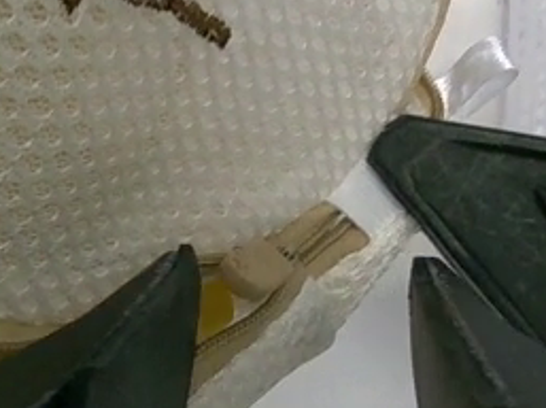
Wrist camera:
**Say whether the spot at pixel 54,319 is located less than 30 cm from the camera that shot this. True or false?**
true

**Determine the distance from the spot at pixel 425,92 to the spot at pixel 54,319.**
roughly 94 mm

